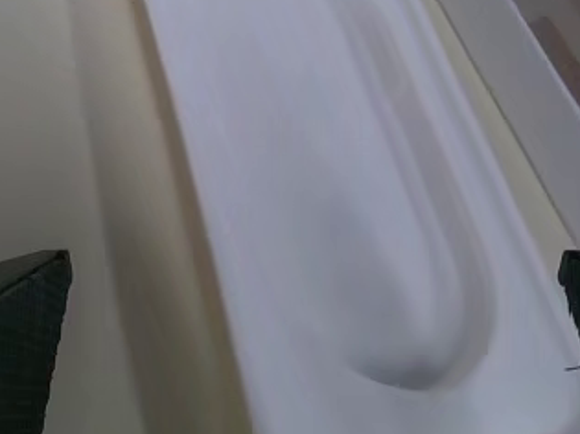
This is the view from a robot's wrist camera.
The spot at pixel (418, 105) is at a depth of 18.5 cm.
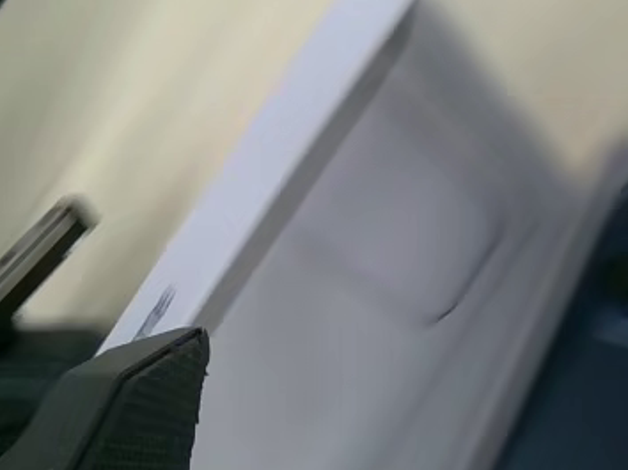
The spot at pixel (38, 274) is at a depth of 21.9 cm.
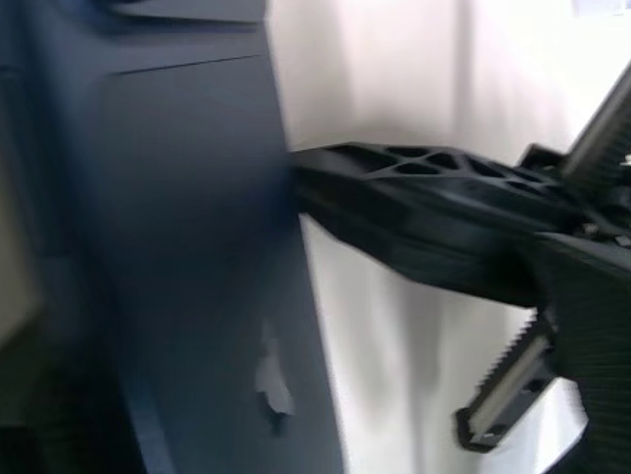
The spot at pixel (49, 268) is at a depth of 6.6 cm.
